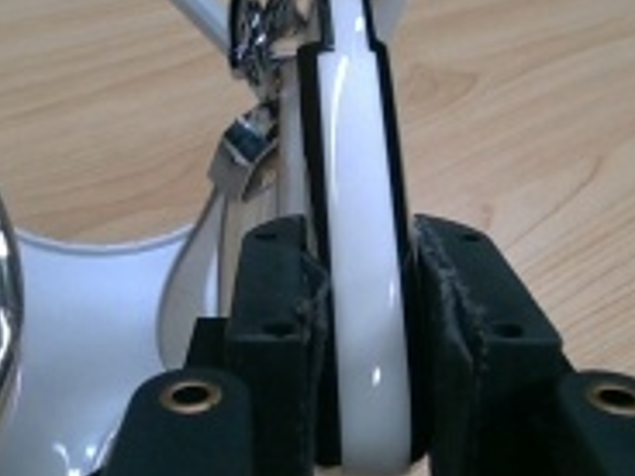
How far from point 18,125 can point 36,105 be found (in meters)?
0.012

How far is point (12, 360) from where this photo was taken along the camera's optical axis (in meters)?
0.141

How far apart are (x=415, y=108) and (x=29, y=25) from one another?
0.162m

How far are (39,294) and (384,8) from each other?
13.0 cm

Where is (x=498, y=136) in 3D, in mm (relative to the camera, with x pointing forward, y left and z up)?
(312, -74, 42)

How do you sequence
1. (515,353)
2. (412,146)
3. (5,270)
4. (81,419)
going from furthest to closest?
(412,146) > (81,419) > (5,270) > (515,353)

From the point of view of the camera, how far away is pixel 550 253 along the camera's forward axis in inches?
10.93

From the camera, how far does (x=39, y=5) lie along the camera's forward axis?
12.20 inches

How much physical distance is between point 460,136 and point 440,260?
22.2 centimetres

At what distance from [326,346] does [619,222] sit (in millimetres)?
235

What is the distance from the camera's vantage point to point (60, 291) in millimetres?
215

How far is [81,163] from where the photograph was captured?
262 mm

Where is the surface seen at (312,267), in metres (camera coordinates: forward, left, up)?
(0.095, 0.001, -0.004)

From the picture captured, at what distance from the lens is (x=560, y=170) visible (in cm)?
30.5

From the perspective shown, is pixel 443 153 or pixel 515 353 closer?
pixel 515 353

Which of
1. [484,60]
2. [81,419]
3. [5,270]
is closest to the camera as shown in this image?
[5,270]

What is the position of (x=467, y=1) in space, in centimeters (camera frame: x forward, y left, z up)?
(36.8, -7.3, 11.5)

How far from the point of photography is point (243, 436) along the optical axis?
0.215 feet

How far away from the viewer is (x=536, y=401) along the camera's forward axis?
0.251 feet

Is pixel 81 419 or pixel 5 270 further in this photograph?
pixel 81 419

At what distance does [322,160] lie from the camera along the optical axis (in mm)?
107

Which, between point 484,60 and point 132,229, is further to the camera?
point 484,60

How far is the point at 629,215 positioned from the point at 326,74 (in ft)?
0.711
